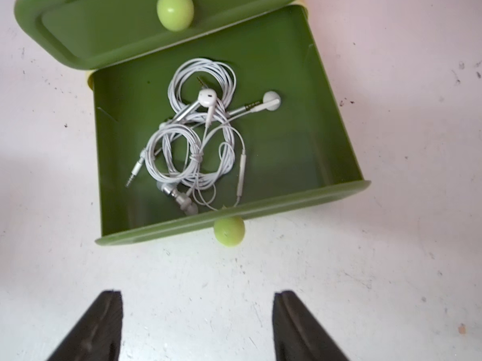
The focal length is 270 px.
1. For the bottom drawer at pixel (302,170) to reach the drawer knob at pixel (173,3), which vertical direction in the image does it need to move?
up
2. Which horizontal direction in the frame leads the drawer knob to the bottom drawer at pixel (302,170)?
right
